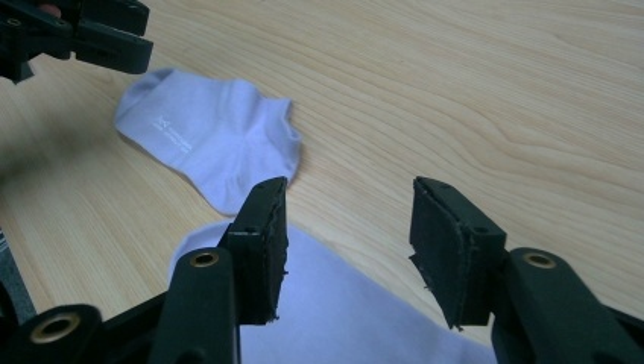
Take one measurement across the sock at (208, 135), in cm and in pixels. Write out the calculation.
True size ≈ 8.1 cm
Endpoints: (179, 172), (251, 83)
Size in the image = √((251 - 179)² + (172 - 83)²) = 114 px
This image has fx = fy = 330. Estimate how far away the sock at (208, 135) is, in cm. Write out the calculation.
Distance from the camera = focal length × true size / size in the image = 330 × 8.1 / 114 = 23.4 cm
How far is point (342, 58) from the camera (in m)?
0.27
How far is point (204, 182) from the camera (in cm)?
20.9
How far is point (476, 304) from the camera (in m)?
0.07
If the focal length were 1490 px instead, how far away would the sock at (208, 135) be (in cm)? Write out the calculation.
Distance from the camera = focal length × true size / size in the image = 1490 × 8.1 / 114 = 105.9 cm
